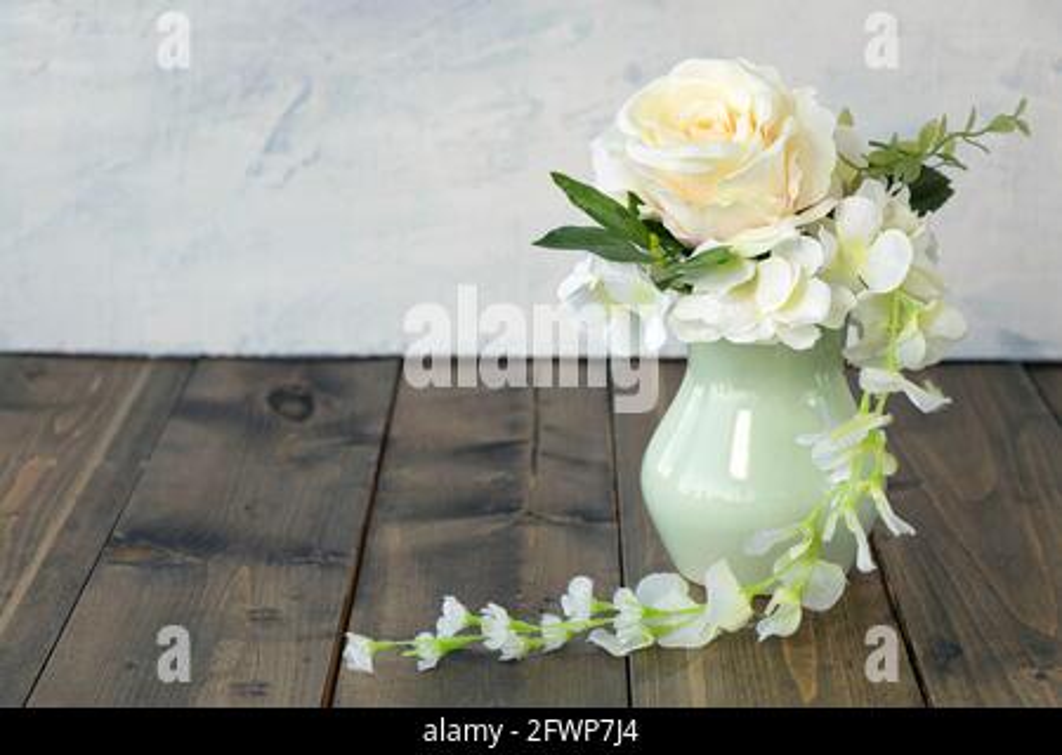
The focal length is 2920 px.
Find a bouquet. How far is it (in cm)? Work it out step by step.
Location: (746, 272)
Edge pixels: (619, 654), (827, 112)
Size in pixels = sqrt((827 - 619)^2 + (654 - 112)^2) = 581 px
Actual size ≈ 24.6 cm
Depth = focal length * actual size / size in pixels = 2920 * 24.6 / 581 = 123.6 cm
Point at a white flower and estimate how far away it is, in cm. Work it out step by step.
Location: (723, 154)
Edge pixels: (598, 140), (831, 166)
Size in pixels = sqrt((831 - 598)^2 + (166 - 140)^2) = 234 px
Actual size ≈ 9.9 cm
Depth = focal length * actual size / size in pixels = 2920 * 9.9 / 234 = 123.5 cm
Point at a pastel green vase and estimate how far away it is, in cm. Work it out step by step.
Location: (744, 454)
Edge pixels: (685, 576), (827, 333)
Size in pixels = sqrt((827 - 685)^2 + (576 - 333)^2) = 281 px
Actual size ≈ 12.4 cm
Depth = focal length * actual size / size in pixels = 2920 * 12.4 / 281 = 128.9 cm
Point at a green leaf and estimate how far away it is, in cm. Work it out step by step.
Location: (593, 244)
Edge pixels: (539, 239), (650, 260)
Size in pixels = sqrt((650 - 539)^2 + (260 - 239)^2) = 113 px
Actual size ≈ 4.8 cm
Depth = focal length * actual size / size in pixels = 2920 * 4.8 / 113 = 124.0 cm
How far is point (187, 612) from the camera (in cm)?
132.8
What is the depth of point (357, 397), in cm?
162.1
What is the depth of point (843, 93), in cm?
163.6
